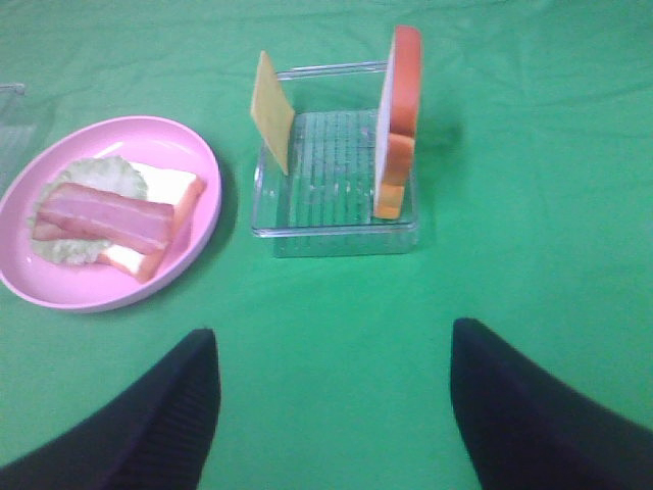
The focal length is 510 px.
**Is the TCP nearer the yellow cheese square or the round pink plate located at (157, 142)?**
yellow cheese square

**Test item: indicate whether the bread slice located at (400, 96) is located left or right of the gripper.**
right

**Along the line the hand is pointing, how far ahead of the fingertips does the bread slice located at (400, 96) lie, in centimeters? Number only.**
24.8

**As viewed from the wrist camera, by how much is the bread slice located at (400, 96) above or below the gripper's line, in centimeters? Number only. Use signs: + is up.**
+3.1

